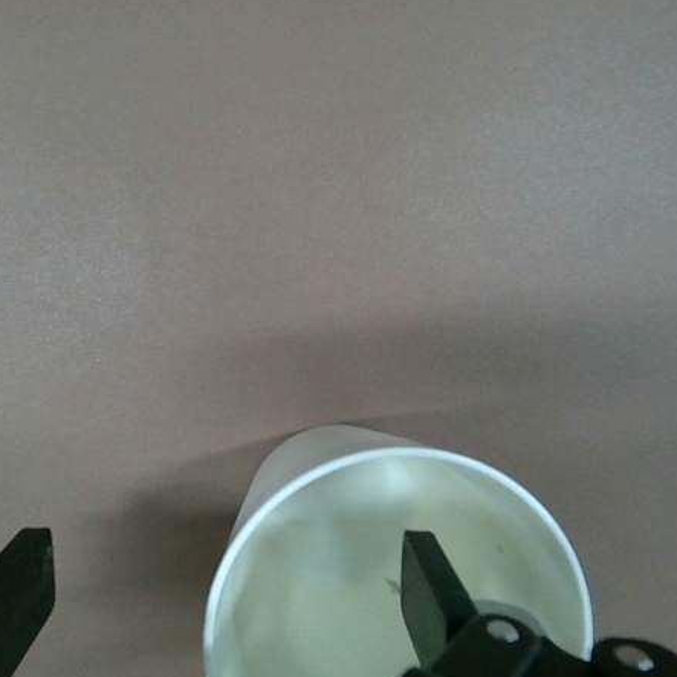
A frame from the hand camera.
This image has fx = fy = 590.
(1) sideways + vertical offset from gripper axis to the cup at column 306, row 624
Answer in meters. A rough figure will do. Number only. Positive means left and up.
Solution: -0.02, -0.03
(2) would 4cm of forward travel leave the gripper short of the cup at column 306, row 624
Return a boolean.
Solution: false
